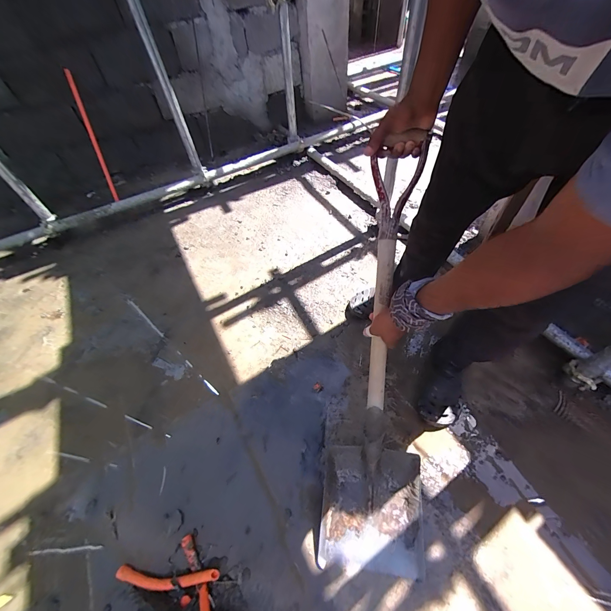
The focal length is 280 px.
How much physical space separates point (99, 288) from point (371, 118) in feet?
6.523

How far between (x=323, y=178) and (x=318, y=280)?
836mm

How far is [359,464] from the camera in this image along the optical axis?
2.389 feet

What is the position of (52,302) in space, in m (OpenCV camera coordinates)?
(-1.080, -0.012, 1.209)

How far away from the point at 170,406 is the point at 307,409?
0.458m

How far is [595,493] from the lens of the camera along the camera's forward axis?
28.71 inches

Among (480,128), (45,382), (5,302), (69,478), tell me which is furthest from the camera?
(5,302)

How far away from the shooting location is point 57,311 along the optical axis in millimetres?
1196

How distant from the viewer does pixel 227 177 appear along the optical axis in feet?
6.203

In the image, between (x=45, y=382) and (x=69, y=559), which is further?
(x=45, y=382)

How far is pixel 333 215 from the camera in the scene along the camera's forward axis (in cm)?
150.3

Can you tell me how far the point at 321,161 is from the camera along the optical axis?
6.035 feet

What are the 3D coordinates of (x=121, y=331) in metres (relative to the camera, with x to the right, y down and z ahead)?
(-0.738, 0.104, 1.135)

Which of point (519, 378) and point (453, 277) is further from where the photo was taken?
point (519, 378)

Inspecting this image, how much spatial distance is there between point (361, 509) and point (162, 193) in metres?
1.917

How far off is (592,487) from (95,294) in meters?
1.775

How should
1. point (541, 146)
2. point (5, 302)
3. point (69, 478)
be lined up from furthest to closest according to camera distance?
point (5, 302), point (69, 478), point (541, 146)

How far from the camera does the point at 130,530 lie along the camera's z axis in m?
0.732

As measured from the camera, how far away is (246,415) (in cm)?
88.9

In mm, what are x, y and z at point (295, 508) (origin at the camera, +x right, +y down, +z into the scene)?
(-27, 540, 754)

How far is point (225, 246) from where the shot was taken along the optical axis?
1.443m

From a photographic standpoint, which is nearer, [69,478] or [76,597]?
[76,597]

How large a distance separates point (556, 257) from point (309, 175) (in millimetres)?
1698
